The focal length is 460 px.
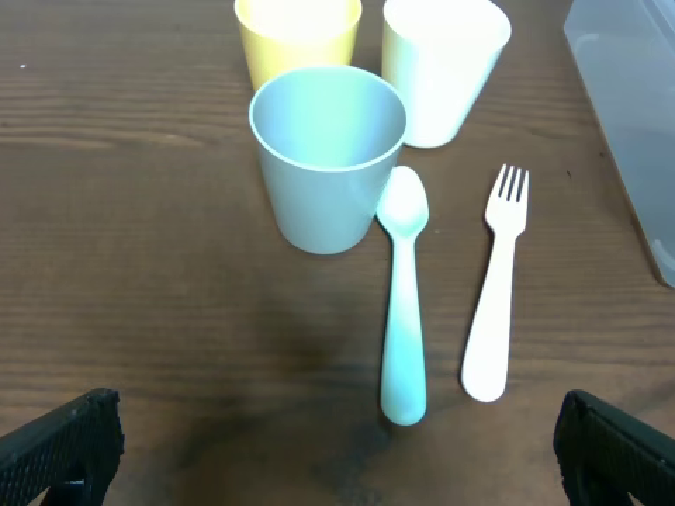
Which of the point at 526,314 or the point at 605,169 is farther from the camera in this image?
the point at 605,169

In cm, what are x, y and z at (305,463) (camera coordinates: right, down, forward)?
(-1.5, 9.6, 20.8)

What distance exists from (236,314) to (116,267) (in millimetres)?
77

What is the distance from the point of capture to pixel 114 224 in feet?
0.901

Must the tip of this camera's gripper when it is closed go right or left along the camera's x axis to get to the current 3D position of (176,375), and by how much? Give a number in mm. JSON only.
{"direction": "left", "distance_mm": 78}

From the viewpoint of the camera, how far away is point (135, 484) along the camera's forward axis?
198 mm

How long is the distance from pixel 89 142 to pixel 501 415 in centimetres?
30.9

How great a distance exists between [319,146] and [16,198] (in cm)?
19.3

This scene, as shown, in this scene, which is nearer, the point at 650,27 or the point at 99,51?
the point at 650,27

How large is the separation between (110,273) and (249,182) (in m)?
0.102

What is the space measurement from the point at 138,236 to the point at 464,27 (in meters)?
0.240

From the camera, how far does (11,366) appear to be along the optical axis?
0.730ft

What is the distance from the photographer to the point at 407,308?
0.821 feet

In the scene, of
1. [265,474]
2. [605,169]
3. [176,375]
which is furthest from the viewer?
[605,169]

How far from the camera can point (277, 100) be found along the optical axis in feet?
0.773

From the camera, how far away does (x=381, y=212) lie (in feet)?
0.924

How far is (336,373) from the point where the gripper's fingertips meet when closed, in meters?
0.140

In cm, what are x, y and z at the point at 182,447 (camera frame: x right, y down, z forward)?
(-7.1, 8.9, 20.8)

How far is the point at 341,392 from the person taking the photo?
227 mm

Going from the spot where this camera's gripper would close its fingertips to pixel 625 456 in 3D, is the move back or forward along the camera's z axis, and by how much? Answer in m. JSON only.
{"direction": "back", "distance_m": 0.025}

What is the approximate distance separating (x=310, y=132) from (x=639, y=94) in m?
0.224

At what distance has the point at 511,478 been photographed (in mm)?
210

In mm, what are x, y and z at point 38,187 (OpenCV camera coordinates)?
(-191, -42, 287)

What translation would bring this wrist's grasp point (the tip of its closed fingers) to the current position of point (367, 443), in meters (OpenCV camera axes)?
(0.016, 0.056, 0.119)

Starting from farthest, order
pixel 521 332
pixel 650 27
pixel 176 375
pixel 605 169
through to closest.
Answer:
pixel 605 169 > pixel 650 27 > pixel 521 332 > pixel 176 375

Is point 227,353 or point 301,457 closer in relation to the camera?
point 301,457

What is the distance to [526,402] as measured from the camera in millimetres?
230
